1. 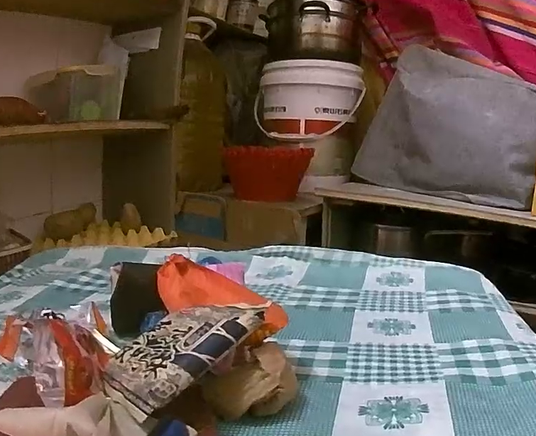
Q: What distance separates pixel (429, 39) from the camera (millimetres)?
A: approx. 1175 mm
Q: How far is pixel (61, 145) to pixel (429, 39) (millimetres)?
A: approx. 1058 mm
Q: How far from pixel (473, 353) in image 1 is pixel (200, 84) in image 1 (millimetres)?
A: approx. 1026 mm
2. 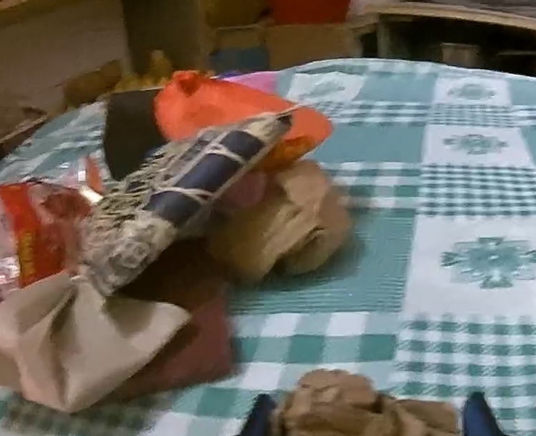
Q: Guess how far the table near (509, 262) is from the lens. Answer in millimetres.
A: approx. 178 mm
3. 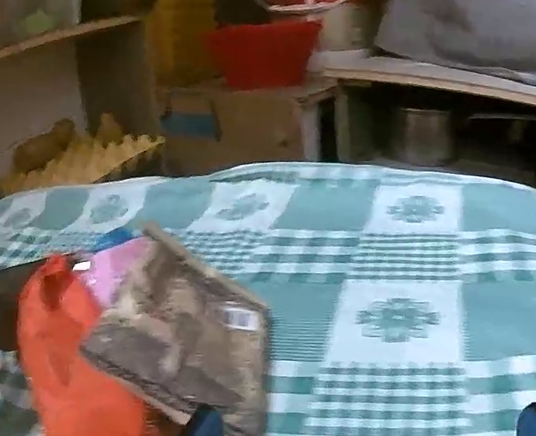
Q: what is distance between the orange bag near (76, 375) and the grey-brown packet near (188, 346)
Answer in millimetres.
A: approx. 65 mm
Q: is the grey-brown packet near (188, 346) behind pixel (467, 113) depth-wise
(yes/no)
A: no
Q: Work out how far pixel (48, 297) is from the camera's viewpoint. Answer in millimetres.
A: approx. 221 mm
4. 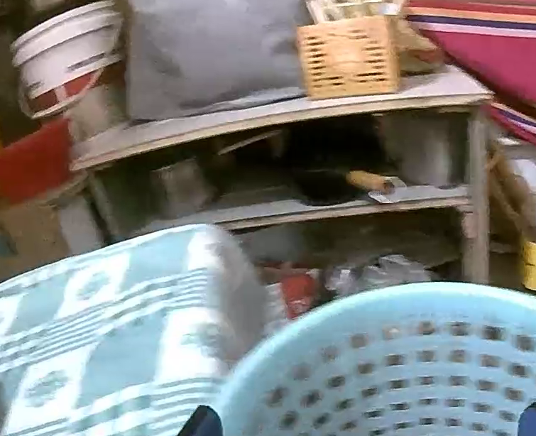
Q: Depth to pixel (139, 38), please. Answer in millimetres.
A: approx. 888 mm
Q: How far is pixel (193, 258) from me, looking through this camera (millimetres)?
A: approx. 442 mm
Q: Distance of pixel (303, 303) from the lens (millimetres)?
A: approx. 929 mm
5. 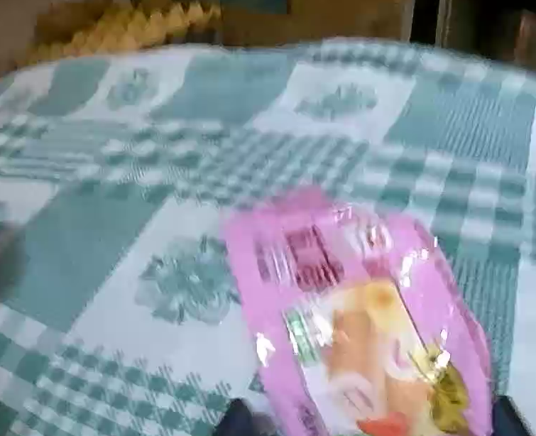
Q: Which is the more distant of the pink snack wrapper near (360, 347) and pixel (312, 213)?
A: pixel (312, 213)
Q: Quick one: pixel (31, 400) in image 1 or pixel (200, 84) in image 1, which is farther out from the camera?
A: pixel (200, 84) in image 1
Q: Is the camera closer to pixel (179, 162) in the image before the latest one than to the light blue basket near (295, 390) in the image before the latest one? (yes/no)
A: no
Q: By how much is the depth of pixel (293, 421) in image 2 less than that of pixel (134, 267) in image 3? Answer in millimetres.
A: 117 mm
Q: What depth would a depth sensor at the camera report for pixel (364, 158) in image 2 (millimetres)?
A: approx. 299 mm
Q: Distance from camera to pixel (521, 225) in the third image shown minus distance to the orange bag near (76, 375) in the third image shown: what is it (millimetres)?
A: approx. 135 mm
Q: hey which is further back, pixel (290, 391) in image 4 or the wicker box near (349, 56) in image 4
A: the wicker box near (349, 56) in image 4
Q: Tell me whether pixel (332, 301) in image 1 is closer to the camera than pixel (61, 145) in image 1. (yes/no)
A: yes
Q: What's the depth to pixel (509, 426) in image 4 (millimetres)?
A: approx. 263 mm
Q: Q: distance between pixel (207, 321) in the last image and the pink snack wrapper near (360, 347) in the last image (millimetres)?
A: approx. 58 mm
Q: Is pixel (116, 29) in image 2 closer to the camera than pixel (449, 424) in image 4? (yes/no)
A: no
